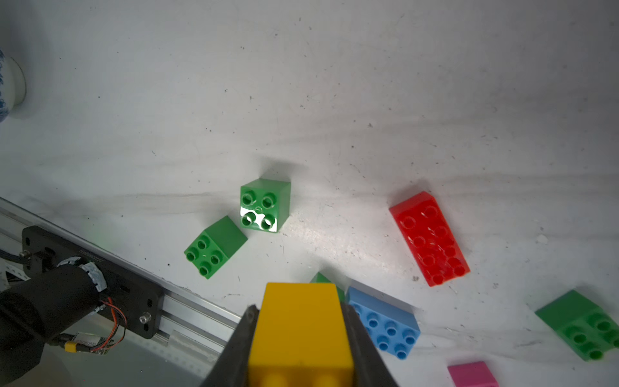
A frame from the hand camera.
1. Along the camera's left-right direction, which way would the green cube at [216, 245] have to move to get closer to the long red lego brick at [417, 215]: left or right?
right
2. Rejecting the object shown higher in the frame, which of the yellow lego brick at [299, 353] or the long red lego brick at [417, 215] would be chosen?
the yellow lego brick
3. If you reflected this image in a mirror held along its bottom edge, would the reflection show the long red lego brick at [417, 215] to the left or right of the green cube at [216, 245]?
right
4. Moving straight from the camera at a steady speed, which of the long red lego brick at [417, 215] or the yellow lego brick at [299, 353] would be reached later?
the long red lego brick
